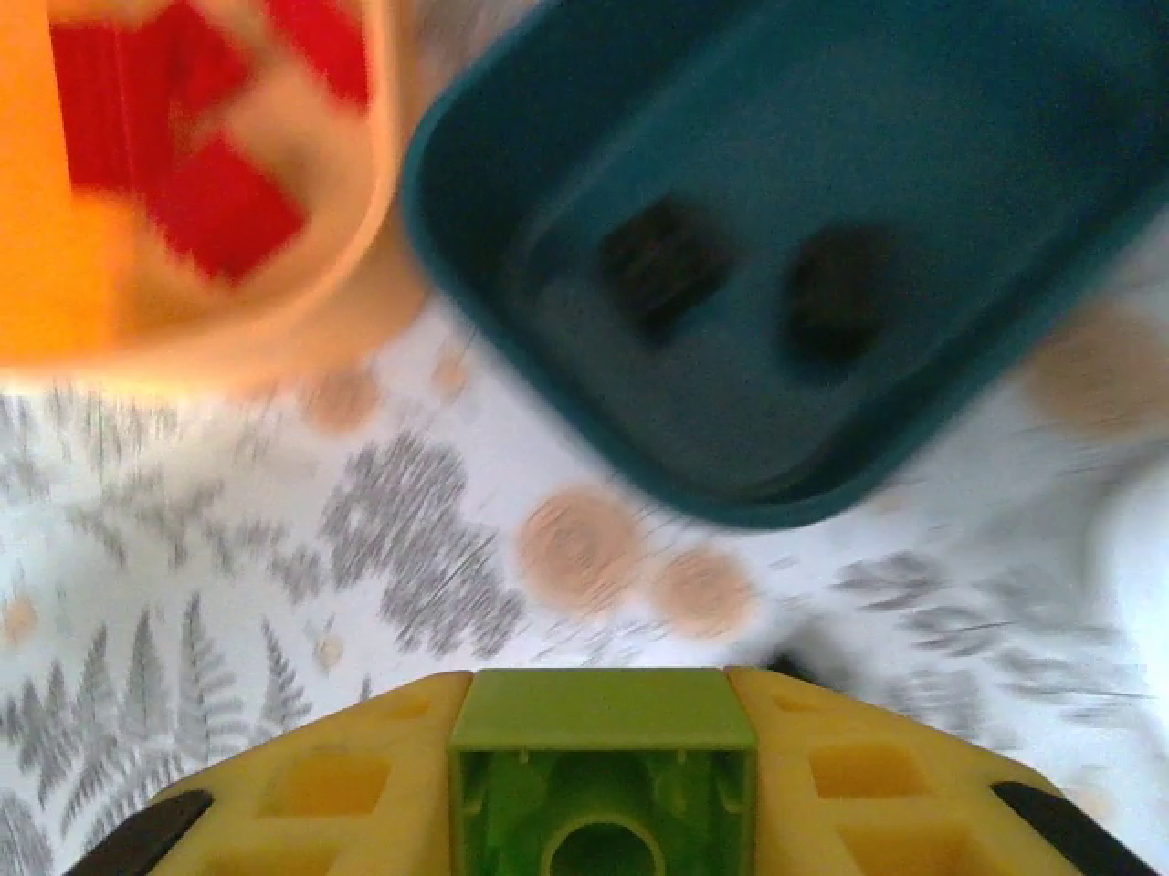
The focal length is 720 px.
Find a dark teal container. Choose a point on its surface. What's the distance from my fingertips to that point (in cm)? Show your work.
Where the fingertips would meet: at (598, 708), depth ≈ 9.3 cm
Dark teal container: at (992, 132), depth ≈ 24.4 cm
Ahead = object depth − fingertip depth = 24.4 − 9.3 = 15.1 cm
Right of the fingertips ≈ 13.8 cm
Down from the fingertips ≈ -14.1 cm
Distance = √(ahead² + right² + down²) = √(15.1² + 13.8² + (-14.1)²) = 24.8 cm
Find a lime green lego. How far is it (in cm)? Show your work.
Location: (603, 771)
Edges: (452, 772), (753, 772)
Apparent size = 753 − 452 = 301 px
Actual size ≈ 2.9 cm
Distance = focal length × actual size ÷ apparent size = 720 × 2.9 ÷ 301 = 6.9 cm
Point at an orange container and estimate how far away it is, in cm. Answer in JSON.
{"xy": [103, 309], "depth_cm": 27.8}
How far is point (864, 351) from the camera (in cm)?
22.8
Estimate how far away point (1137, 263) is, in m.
0.230
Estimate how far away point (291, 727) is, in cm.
23.7
